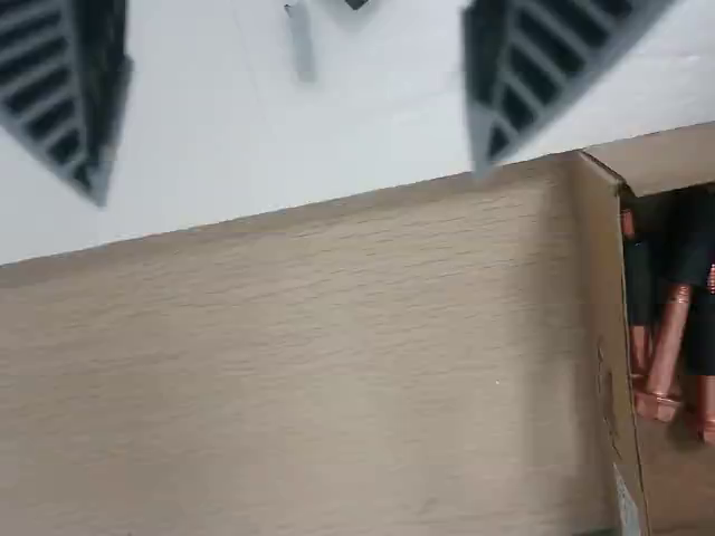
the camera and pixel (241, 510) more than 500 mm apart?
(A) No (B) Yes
A
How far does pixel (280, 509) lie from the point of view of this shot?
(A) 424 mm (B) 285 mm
B
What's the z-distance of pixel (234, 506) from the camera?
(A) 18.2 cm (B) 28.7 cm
B
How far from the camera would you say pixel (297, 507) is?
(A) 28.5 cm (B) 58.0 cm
A
